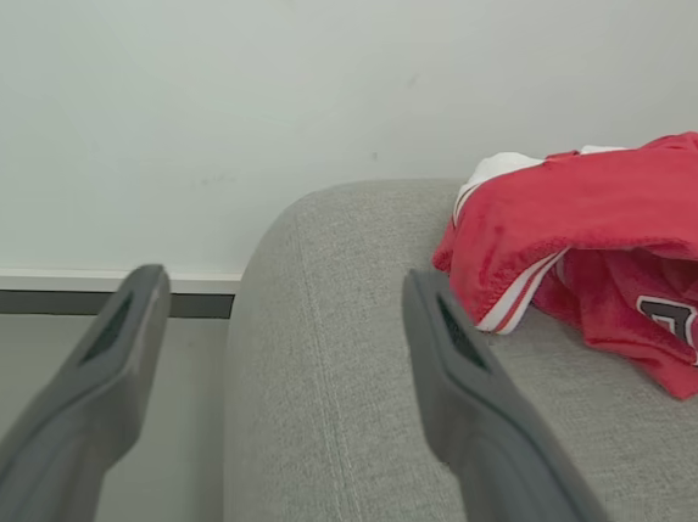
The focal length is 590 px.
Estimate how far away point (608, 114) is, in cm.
70.7
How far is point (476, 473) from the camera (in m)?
0.075
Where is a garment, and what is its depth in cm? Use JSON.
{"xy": [631, 240], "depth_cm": 23.2}
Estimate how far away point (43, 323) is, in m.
0.788
